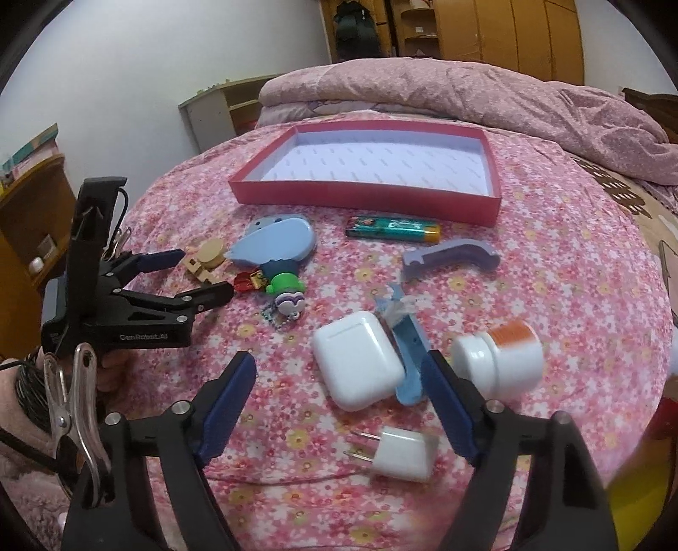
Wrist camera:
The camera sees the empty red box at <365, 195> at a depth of twenty-two centimetres.
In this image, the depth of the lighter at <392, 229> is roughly twenty centimetres.
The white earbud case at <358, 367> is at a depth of thirteen centimetres.
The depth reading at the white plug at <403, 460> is ten centimetres.
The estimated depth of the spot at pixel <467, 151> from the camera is twenty-eight centimetres.
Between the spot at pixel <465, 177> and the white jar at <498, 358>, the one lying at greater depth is the spot at pixel <465, 177>.
